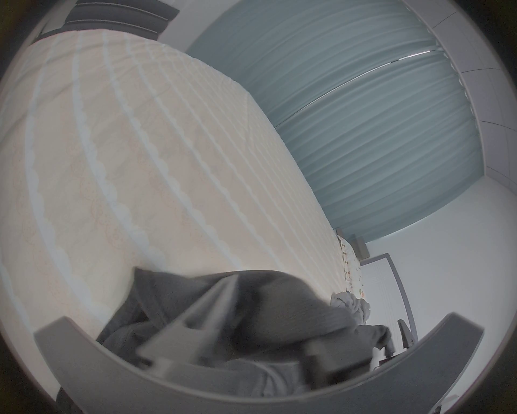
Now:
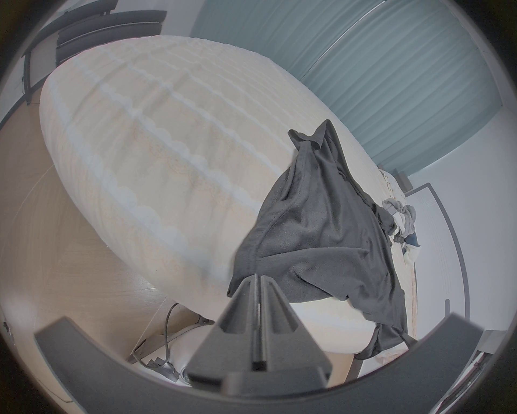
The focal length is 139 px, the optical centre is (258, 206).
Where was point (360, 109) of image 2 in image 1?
[332, 170]
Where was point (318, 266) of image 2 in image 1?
out of view
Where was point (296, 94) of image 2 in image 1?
[249, 142]
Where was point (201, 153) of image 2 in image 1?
out of view
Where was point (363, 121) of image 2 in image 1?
[332, 182]
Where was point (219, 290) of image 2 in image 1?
out of view
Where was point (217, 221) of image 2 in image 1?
out of view
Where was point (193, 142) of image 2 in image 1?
out of view
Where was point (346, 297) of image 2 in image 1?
out of view
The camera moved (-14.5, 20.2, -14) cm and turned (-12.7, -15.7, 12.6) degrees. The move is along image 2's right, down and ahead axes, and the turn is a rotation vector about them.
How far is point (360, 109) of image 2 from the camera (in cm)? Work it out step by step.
In image 1: (332, 170)
Lens distortion: too large to triangulate
Estimated depth ≈ 104.7 cm
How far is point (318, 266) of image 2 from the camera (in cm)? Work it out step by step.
In image 1: out of view, so can't triangulate
Estimated depth ≈ 14.8 cm
